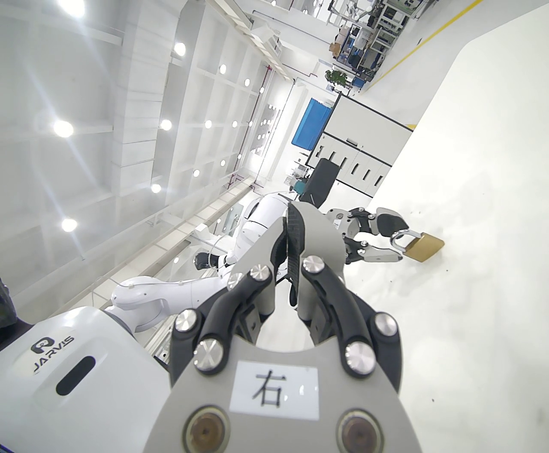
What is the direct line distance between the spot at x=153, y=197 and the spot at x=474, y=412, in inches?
The distance is about 194.8 in.

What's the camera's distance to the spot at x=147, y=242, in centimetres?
451.1 cm or so.

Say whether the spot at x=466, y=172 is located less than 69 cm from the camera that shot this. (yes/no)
Yes.

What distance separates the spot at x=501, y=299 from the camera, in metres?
0.176 m.

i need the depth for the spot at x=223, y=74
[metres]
Approximately 4.413 m.

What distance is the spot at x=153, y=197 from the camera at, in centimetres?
The spot at x=153, y=197 sits about 417.5 cm away.

